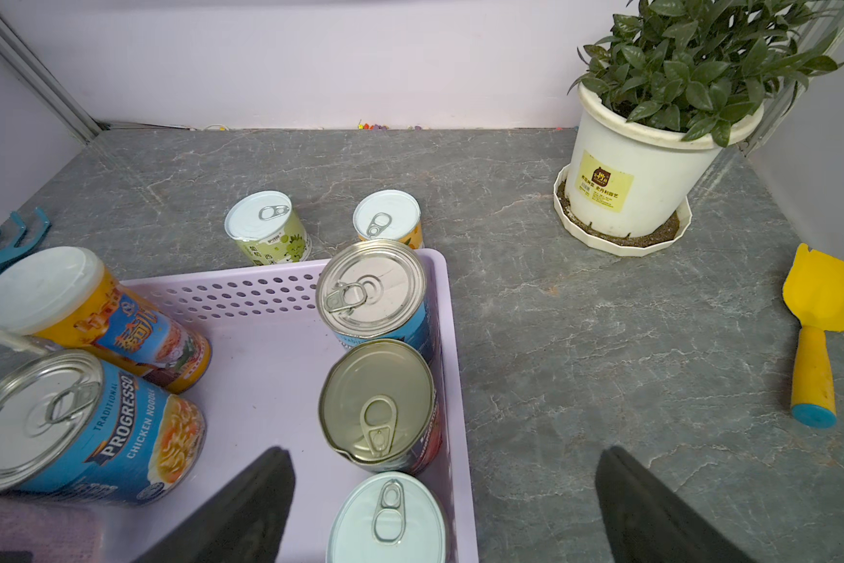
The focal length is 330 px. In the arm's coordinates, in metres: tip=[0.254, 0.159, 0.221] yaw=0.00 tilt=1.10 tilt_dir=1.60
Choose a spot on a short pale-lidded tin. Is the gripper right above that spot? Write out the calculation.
Short pale-lidded tin: pixel (379, 404)
Where the gripper would land: (453, 506)
Error right in the image ≈ -0.046 m
Error up in the image ≈ 0.048 m
Image right, in the arm's axes = (cos(yaw), sin(yaw)) = (cos(0.00), sin(0.00)) = (1.000, 0.000)
Image up, in the arm's axes = (-sin(yaw), cos(yaw)) = (0.000, 1.000)
Move = error right * image right + error up * image up = -0.046 * (1.000, 0.000) + 0.048 * (0.000, 1.000) = (-0.046, 0.048) m
Goal = tip + move = (0.254, 0.159) + (-0.046, 0.048) = (0.208, 0.207) m
Length of the move = sqrt((-0.046)^2 + 0.048^2) = 0.066 m
Lined up (within 0.02 m)? 0.066 >= 0.02, so no
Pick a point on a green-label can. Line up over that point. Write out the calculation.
Green-label can: pixel (266, 228)
Where the gripper would land: (453, 506)
Error right in the image ≈ -0.208 m
Error up in the image ≈ 0.244 m
Image right, in the arm's axes = (cos(yaw), sin(yaw)) = (cos(0.00), sin(0.00)) = (1.000, 0.000)
Image up, in the arm's axes = (-sin(yaw), cos(yaw)) = (0.000, 1.000)
Move = error right * image right + error up * image up = -0.208 * (1.000, 0.000) + 0.244 * (0.000, 1.000) = (-0.208, 0.244) m
Goal = tip + move = (0.254, 0.159) + (-0.208, 0.244) = (0.046, 0.403) m
Length of the move = sqrt((-0.208)^2 + 0.244^2) = 0.321 m
Already lined up (within 0.02 m)? 0.321 >= 0.02, so no
